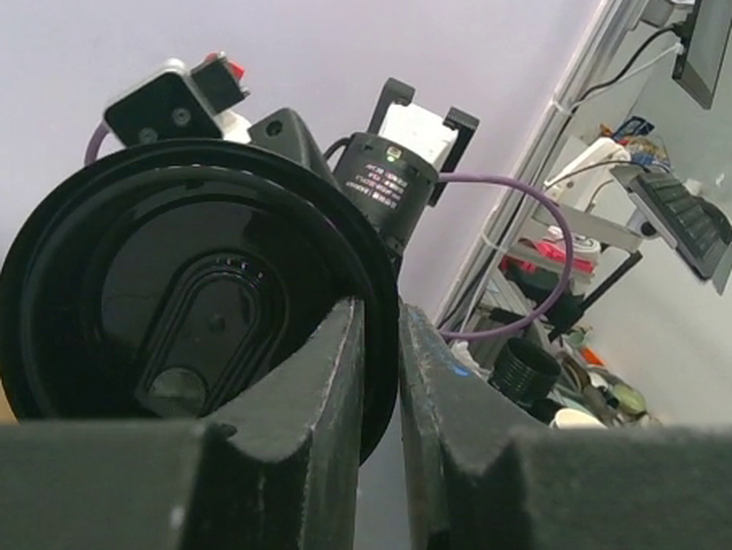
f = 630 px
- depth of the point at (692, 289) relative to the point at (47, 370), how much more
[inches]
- roughly 97.5 inches
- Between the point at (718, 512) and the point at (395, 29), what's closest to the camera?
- the point at (718, 512)
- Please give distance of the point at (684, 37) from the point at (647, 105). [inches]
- roughly 123.2 inches
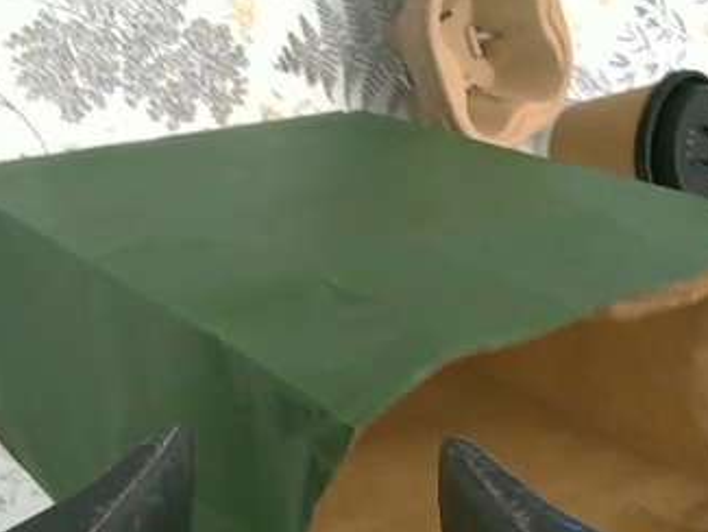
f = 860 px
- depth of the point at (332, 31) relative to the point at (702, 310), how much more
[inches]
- roughly 6.9 inches
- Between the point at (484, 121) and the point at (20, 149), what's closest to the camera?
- the point at (20, 149)
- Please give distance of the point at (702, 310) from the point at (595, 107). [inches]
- roughly 11.0 inches
